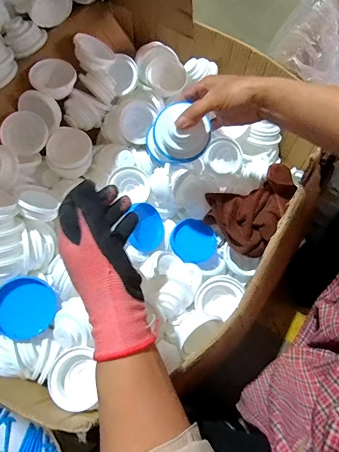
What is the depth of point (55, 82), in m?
0.519
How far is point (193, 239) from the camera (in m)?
0.554
